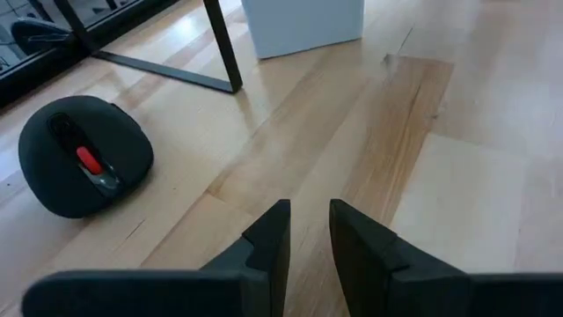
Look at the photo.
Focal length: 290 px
### Estimate depth: pixel (x=42, y=254).
a: 788 mm b: 448 mm c: 254 mm d: 145 mm
d

### Camera-wise, pixel (x=35, y=223) or pixel (x=187, y=32), which is closer?
a: pixel (x=35, y=223) b: pixel (x=187, y=32)
a

### Depth of pixel (x=191, y=266) from the viewer?
a: 65 mm b: 128 mm
b

### Give me the range from the camera to pixel (x=445, y=70).
a: 190 mm b: 103 mm
a

### i need the depth for pixel (x=65, y=197)
a: 143 mm b: 71 mm
a

### What's the camera depth reading for pixel (x=257, y=74)?
a: 59 mm b: 223 mm c: 115 mm d: 30 mm
b

